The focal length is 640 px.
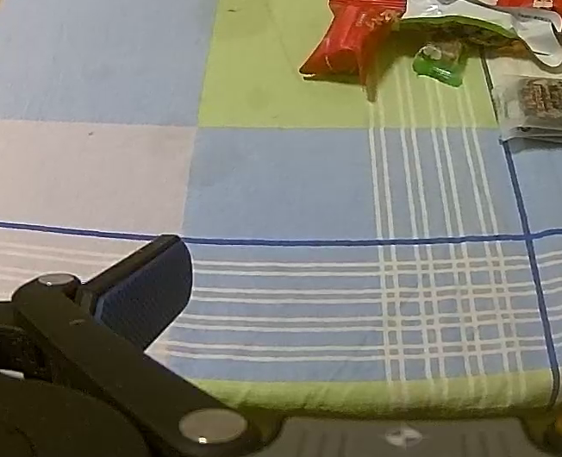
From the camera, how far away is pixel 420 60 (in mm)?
374

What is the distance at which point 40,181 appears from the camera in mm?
349

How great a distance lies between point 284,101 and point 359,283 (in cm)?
12.5

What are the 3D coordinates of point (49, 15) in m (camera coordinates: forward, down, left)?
(0.427, -0.143, 0.172)

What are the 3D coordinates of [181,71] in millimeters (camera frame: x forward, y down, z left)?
(390, -95, 63)

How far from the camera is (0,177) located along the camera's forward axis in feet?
1.15

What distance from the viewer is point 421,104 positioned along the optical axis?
1.203 ft

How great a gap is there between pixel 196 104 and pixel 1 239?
13.9cm

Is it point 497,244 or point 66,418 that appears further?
point 497,244

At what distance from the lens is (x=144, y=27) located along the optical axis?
1.361 ft

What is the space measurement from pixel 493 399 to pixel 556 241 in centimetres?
9.3

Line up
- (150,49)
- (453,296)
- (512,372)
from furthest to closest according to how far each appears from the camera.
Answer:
1. (150,49)
2. (453,296)
3. (512,372)

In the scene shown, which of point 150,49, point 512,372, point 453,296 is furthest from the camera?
point 150,49

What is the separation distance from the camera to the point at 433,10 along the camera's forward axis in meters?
0.37

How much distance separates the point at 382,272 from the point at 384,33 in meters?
0.15

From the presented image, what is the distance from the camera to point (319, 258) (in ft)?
1.04

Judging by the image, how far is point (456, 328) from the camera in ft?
0.96

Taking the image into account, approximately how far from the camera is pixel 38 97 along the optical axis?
0.39m

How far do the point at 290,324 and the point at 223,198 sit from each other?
7.9 cm

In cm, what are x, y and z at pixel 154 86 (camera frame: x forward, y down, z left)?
(38.4, -8.4, 7.9)

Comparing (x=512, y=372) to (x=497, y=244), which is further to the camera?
(x=497, y=244)

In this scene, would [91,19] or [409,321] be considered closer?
[409,321]

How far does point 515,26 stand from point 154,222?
0.25 metres
